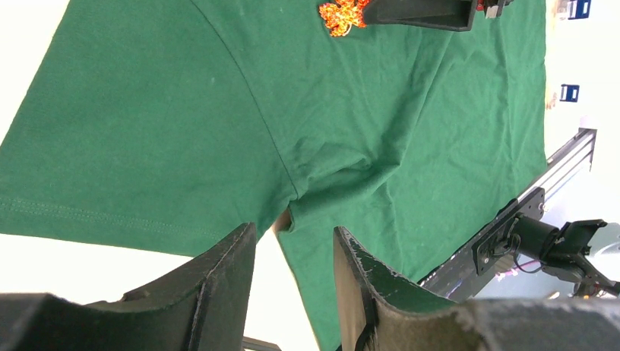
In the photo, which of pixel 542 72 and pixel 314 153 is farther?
pixel 542 72

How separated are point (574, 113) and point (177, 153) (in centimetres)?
69.0

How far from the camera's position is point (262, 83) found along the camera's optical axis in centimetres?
26.5

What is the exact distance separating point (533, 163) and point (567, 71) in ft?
0.502

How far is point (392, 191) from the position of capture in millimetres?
384

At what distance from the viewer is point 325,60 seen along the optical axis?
0.948 ft

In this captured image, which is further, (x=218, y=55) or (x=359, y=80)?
(x=359, y=80)

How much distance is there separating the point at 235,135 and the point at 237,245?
0.168 meters

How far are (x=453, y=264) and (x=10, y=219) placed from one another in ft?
1.723

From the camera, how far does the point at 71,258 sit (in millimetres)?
229

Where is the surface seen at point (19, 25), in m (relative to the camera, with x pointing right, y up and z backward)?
(-0.163, 0.084, -0.183)

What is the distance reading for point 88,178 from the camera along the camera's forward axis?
0.220m

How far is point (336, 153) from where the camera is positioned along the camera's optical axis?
31.8cm

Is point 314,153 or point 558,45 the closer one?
point 314,153

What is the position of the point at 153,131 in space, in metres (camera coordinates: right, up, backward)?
(-0.111, 0.032, -0.232)

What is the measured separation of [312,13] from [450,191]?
0.999ft

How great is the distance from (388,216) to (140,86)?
29.0 cm

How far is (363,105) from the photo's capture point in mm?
326

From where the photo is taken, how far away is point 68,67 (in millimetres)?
198

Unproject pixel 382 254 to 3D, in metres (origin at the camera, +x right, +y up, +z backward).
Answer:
(0.091, -0.098, -0.410)

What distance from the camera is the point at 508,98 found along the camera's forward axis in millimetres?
455

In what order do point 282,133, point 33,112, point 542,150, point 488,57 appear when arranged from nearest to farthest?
point 33,112, point 282,133, point 488,57, point 542,150

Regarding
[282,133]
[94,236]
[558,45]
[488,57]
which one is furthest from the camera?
[558,45]
